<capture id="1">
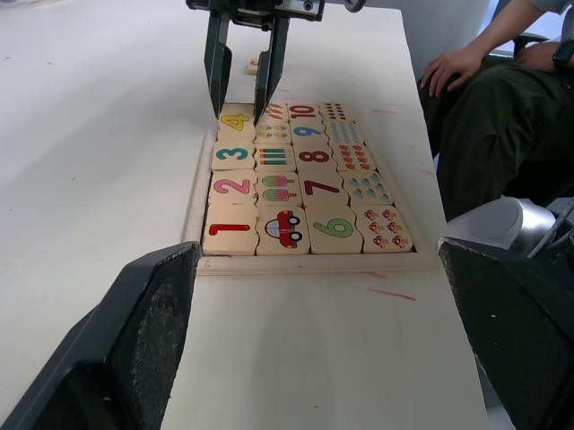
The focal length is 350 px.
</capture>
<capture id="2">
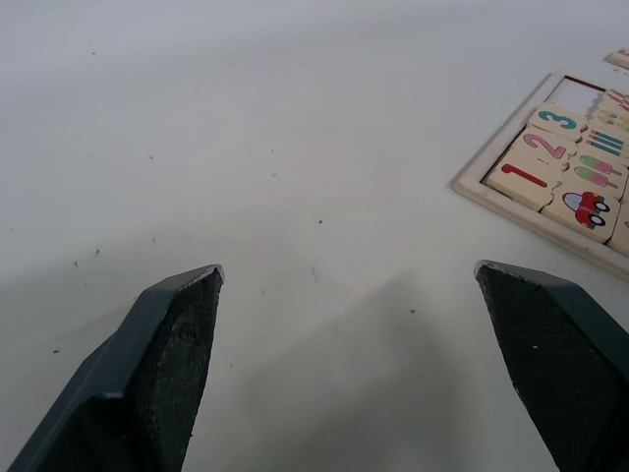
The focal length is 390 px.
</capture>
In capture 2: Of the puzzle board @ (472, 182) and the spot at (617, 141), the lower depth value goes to the puzzle board @ (472, 182).
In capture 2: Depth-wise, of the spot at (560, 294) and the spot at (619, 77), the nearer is the spot at (560, 294).
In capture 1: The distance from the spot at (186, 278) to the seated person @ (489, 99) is ninety centimetres.
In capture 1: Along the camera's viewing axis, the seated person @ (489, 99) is seventy-nine centimetres out.
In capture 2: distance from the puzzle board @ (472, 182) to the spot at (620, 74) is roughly twenty-five centimetres
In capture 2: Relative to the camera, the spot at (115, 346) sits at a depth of six centimetres.
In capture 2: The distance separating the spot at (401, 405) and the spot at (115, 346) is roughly eight centimetres.
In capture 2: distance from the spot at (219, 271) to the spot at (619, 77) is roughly thirty-seven centimetres
